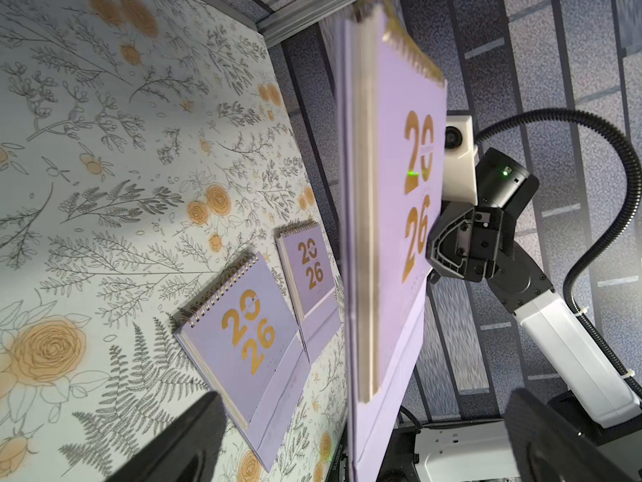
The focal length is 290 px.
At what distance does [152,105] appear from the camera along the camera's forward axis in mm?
347

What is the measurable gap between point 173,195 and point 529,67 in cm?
63.3

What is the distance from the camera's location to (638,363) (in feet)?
1.845

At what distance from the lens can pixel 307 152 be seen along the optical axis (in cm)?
71.7

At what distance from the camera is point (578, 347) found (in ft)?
0.958

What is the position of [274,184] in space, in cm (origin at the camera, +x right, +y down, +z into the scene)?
(-7.7, -9.3, 52.8)

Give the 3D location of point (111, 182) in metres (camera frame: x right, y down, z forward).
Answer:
(-0.186, -0.050, 0.294)

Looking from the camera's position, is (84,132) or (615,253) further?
(615,253)

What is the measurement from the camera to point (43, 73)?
0.267 meters

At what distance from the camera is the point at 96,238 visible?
0.274m

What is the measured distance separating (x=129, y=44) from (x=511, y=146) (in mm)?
623

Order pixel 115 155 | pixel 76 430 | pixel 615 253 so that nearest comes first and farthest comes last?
1. pixel 76 430
2. pixel 115 155
3. pixel 615 253

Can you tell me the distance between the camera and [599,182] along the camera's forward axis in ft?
1.635

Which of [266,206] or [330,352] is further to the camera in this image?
[330,352]

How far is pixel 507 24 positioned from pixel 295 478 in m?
0.792

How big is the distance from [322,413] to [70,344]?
386 mm

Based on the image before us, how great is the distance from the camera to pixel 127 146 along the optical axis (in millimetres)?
315

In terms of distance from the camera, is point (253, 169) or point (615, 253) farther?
point (615, 253)

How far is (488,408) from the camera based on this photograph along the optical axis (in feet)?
2.417

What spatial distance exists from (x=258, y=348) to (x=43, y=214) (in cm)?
24.1

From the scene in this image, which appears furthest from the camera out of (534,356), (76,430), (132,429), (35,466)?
(534,356)

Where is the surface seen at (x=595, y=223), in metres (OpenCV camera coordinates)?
(0.561, -0.034, 0.519)

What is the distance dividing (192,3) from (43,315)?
418 millimetres
